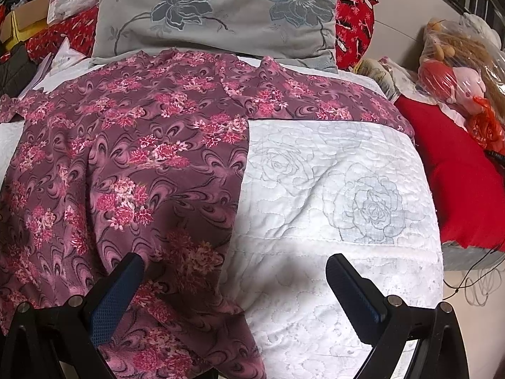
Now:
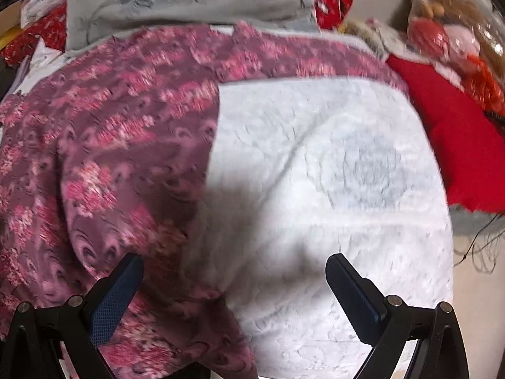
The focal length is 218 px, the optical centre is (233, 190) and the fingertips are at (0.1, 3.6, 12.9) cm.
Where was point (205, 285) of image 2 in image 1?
[230, 301]
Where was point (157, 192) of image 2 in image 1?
[196, 217]
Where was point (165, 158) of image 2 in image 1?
[200, 185]
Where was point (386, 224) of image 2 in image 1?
[385, 257]
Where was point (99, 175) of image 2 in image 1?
[134, 191]
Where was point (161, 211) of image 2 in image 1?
[199, 234]
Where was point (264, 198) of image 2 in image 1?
[285, 230]
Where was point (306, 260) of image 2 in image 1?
[317, 284]
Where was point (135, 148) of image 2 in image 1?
[170, 170]
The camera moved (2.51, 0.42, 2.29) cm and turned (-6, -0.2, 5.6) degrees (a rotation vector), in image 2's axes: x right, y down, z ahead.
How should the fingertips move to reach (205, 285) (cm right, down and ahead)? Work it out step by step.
Same point in image 1: (230, 301)
Lens distortion: too large to triangulate
Depth ≈ 14.4 cm
Right of the camera ≈ -2.0 cm
Down from the camera ≈ 6.8 cm
From the fingertips = (right, down, depth) − fingertips = (-2.0, 6.8, 14.4) − (0.1, 3.6, 12.9) = (-2.1, 3.2, 1.5) cm
Is that point where the fingertips would close? no
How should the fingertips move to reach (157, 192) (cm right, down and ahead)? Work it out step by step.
Same point in image 1: (196, 217)
Lens distortion: small
Without the rotation = (196, 217) rotated by (6, 0.2, -5.6) degrees = (199, 197)
Parallax in x = 199 − 157 = 42 px
Pixels from centre = 199 − 233 = -34 px
Depth = (focal length × move right − pixels from centre × move ahead) / parallax = (218 × 2.51 − (-34) × 2.29) / 42 = (547.18 − (-77.86)) / 42 = 625.04 / 42 = 14.9 cm
Right of the camera ≈ -5.4 cm
Down from the camera ≈ 0.2 cm
From the fingertips = (right, down, depth) − fingertips = (-5.4, 0.2, 14.9) − (0.1, 3.6, 12.9) = (-5.5, -3.4, 2.0) cm
Is that point where the fingertips would close? no
